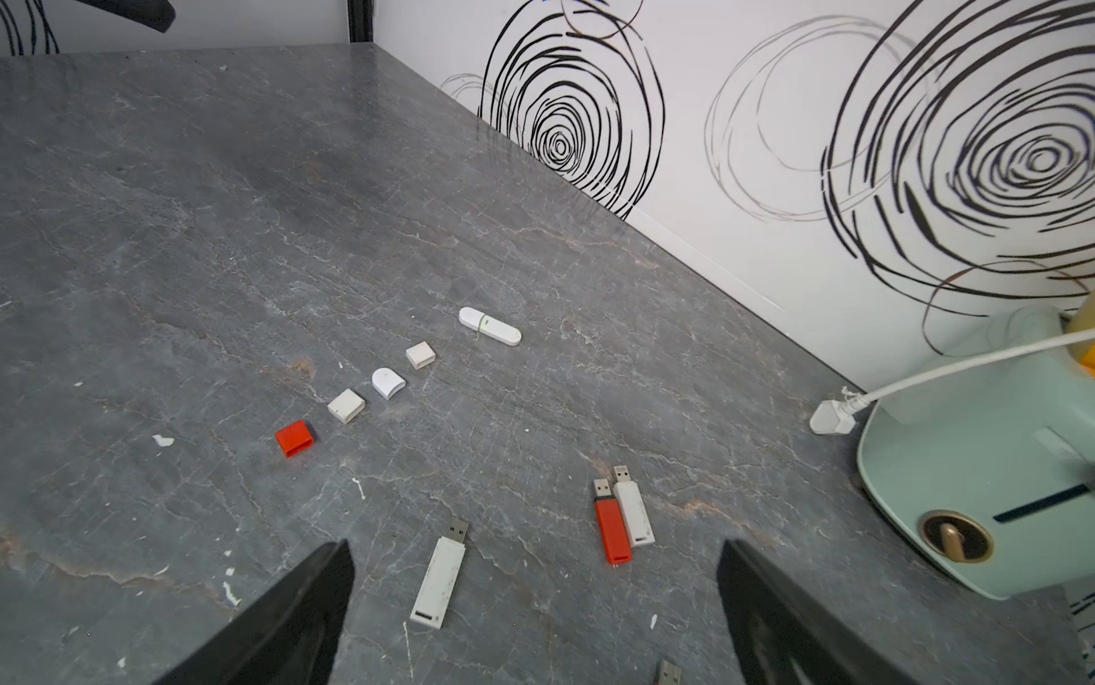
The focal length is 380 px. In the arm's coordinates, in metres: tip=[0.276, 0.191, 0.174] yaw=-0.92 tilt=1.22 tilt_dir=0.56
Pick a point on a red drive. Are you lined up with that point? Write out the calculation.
Red drive: pixel (613, 534)
Spot straight below the gripper: (466, 647)
Gap right in the picture: about 0.094 m
Gap up in the picture: about 0.063 m
Picture right, in the arm's axes = (cos(yaw), sin(yaw)) = (cos(-0.92), sin(-0.92)) = (0.606, -0.796)
Picture up, in the arm's axes = (-sin(yaw), cos(yaw)) = (0.796, 0.606)
Move = gap right * picture right + gap up * picture up = 0.094 * (0.606, -0.796) + 0.063 * (0.796, 0.606) = (0.107, -0.037) m
Goal = tip + move = (0.276, 0.191) + (0.107, -0.037) = (0.383, 0.154) m
Length of the move = sqrt(0.107^2 + (-0.037)^2) = 0.113 m
Lined up (within 0.02 m)? 0.113 >= 0.02, so no
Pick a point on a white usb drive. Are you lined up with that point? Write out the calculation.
White usb drive: pixel (431, 605)
Spot straight below the gripper: (466, 647)
Gap right in the picture: about -0.022 m
Gap up in the picture: about 0.017 m
Picture right, in the arm's axes = (cos(yaw), sin(yaw)) = (cos(-0.92), sin(-0.92)) = (0.606, -0.796)
Picture up, in the arm's axes = (-sin(yaw), cos(yaw)) = (0.796, 0.606)
Move = gap right * picture right + gap up * picture up = -0.022 * (0.606, -0.796) + 0.017 * (0.796, 0.606) = (0.000, 0.028) m
Goal = tip + move = (0.276, 0.191) + (0.000, 0.028) = (0.276, 0.219) m
Length of the move = sqrt(0.000^2 + 0.028^2) = 0.028 m
Lined up (within 0.02 m)? 0.028 >= 0.02, so no
